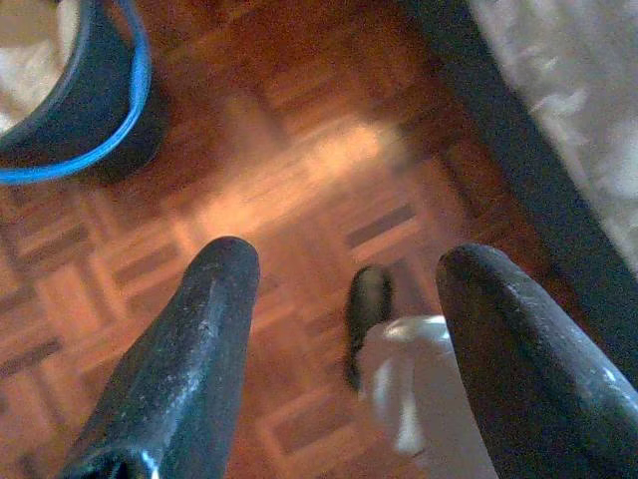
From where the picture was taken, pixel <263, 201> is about 686mm away.
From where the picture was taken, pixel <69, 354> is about 694mm away.
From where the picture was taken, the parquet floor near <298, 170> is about 684mm away.
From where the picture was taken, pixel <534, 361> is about 63mm away.
